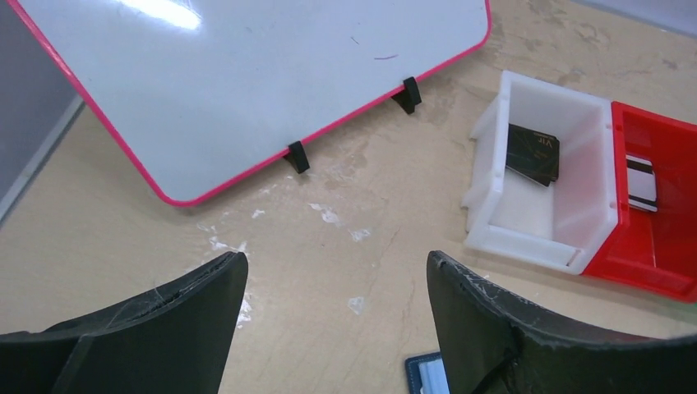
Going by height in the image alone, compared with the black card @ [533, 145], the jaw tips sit lower.
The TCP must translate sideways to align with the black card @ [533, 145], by 21.9 cm to the right.
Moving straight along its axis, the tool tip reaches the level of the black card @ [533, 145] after 24.4 cm.
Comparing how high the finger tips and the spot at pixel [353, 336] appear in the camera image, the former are higher.
